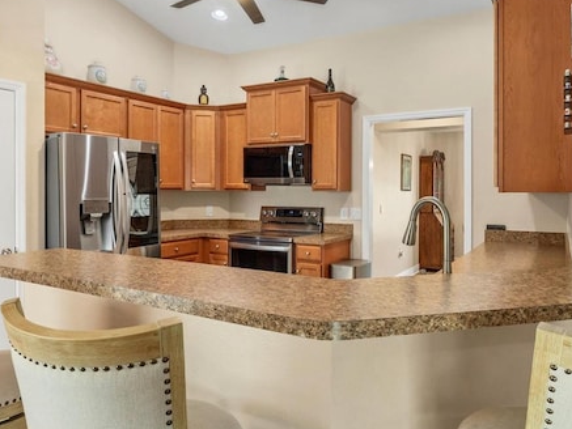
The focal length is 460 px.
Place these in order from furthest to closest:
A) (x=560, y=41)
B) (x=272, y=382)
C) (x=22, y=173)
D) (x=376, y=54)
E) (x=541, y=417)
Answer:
1. (x=376, y=54)
2. (x=22, y=173)
3. (x=560, y=41)
4. (x=272, y=382)
5. (x=541, y=417)

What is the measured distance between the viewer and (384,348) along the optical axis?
46.7 inches

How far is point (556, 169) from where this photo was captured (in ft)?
7.33

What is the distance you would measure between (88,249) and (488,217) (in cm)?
325

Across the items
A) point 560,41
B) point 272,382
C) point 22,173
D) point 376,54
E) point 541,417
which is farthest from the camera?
point 376,54

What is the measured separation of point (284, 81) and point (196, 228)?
1.99 meters

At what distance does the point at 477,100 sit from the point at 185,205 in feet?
10.7

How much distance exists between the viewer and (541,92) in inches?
88.8

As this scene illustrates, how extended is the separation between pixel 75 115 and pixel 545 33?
3508 millimetres

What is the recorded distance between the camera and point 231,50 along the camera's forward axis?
209 inches

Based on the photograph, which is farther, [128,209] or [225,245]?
[225,245]

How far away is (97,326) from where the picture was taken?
69.7 inches

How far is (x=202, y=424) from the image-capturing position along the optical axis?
1.09m

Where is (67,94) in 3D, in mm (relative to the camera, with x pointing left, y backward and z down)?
(1807, -3863, -995)

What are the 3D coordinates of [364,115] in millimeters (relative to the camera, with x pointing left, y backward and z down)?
(-785, -4534, -985)

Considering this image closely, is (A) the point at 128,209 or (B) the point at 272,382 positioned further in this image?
(A) the point at 128,209

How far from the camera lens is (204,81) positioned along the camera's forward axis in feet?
17.6

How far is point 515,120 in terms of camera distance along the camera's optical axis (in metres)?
2.33

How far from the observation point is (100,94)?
4141mm

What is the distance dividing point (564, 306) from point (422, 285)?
332 mm

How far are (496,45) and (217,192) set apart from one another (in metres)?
3.71

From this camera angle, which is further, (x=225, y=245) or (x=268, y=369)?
(x=225, y=245)

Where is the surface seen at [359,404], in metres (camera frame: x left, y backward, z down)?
(-0.18, -1.15, 0.47)
